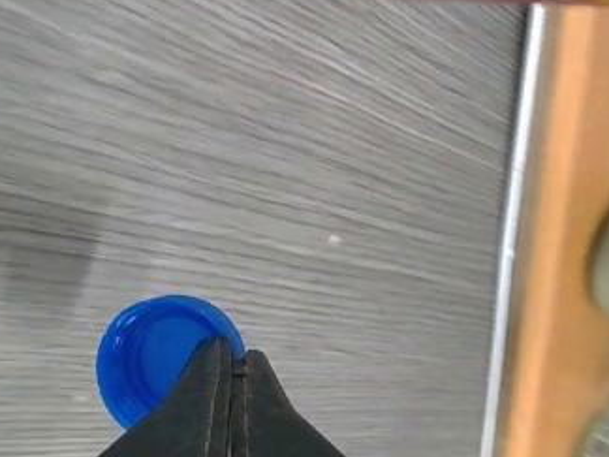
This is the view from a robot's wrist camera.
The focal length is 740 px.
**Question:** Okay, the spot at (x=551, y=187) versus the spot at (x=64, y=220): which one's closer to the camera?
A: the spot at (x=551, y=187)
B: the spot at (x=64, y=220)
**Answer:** B

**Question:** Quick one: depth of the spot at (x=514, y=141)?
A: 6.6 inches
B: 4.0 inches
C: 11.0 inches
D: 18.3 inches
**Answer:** C

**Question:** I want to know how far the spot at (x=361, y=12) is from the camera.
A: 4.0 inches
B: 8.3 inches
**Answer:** B

